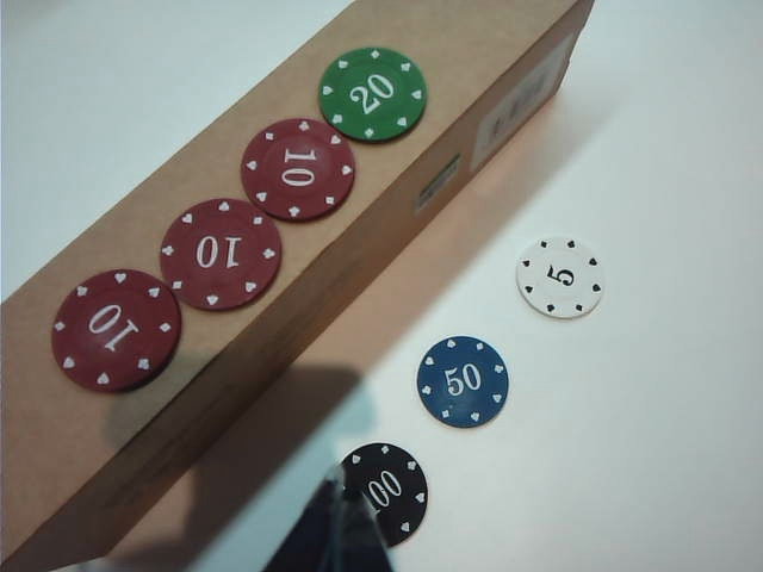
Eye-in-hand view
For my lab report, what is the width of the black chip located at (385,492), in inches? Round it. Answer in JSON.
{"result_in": 1}
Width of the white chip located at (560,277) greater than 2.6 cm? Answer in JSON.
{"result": true}
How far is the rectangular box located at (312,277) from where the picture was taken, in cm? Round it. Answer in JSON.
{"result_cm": 18}
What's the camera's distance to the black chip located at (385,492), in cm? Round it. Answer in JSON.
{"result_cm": 22}
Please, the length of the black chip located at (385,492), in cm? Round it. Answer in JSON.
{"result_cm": 4}
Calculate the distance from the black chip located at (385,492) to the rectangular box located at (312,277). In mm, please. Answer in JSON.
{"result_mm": 94}
